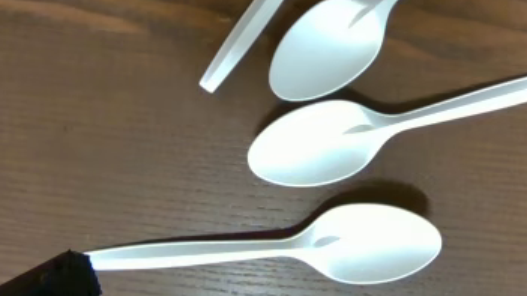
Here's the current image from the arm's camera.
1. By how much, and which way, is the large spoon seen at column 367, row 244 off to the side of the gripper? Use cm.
2.2 right
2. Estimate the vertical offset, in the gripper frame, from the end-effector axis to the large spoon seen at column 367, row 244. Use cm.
8.3 down
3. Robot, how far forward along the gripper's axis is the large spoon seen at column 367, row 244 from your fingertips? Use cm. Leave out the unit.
10.3
